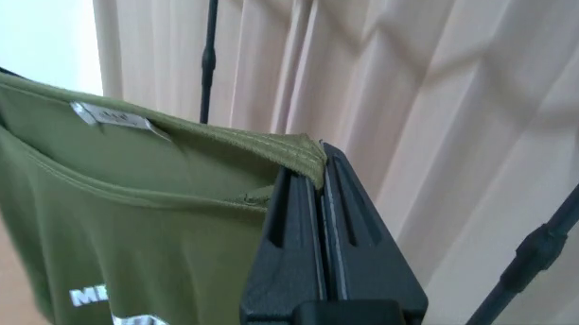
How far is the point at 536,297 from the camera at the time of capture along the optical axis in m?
0.552

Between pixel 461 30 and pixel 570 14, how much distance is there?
13.4 cm

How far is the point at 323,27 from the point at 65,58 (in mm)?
1502

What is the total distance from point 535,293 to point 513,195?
0.646 feet

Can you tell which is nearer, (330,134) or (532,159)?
(532,159)

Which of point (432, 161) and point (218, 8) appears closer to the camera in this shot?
point (432, 161)

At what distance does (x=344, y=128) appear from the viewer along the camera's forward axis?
689 mm

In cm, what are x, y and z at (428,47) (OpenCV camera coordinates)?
(25.8, -21.3, 55.7)

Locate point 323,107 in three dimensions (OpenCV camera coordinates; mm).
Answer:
(88, -139, 766)

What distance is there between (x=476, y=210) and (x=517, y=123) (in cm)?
18.5

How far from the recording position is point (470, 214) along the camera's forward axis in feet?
1.997

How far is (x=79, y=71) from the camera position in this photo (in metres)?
1.580

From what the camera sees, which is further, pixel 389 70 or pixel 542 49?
pixel 389 70

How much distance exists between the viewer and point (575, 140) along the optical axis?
1.452 ft

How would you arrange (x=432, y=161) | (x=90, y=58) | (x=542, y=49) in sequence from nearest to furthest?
(x=542, y=49), (x=432, y=161), (x=90, y=58)

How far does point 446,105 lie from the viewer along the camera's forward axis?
51.5 cm

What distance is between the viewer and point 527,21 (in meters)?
0.439

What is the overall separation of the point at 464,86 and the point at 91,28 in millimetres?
1669

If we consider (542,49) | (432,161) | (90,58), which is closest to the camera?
(542,49)

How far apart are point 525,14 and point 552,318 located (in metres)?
0.539

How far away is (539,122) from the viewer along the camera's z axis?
0.480 meters

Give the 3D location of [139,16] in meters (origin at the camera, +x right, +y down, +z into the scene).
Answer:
(-0.619, -0.608, 1.263)

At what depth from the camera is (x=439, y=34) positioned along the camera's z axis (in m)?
0.530
